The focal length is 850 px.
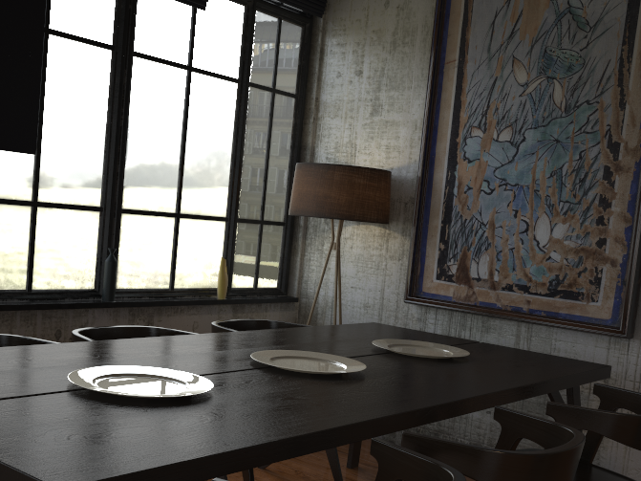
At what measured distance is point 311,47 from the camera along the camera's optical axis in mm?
7056

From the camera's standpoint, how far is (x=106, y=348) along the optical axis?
12.3ft

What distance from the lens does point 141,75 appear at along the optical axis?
569 centimetres

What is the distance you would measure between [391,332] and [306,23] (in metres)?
2.89

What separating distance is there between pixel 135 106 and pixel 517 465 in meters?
3.85

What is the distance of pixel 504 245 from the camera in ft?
19.5

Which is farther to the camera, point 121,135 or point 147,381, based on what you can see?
point 121,135

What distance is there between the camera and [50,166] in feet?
17.0

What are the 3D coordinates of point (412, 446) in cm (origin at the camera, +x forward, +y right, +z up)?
(280, 31, -68)

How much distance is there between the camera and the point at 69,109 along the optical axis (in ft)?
17.2

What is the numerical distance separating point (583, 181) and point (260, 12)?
271 centimetres

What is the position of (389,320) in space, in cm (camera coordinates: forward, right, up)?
(654, 53, -62)

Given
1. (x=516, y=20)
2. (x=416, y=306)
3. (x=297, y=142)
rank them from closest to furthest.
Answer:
(x=516, y=20) → (x=416, y=306) → (x=297, y=142)

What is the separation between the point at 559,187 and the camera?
5.72m

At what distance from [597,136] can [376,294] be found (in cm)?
201

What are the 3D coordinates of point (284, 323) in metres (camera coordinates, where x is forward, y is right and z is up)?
(5.42, -0.23, -0.53)

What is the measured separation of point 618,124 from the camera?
5.51 meters

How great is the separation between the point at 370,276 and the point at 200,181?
1533mm

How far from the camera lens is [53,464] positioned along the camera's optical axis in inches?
80.8

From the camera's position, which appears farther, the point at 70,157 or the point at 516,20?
the point at 516,20

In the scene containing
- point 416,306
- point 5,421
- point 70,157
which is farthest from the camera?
point 416,306

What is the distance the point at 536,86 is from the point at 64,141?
3124 mm

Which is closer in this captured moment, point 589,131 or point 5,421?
point 5,421
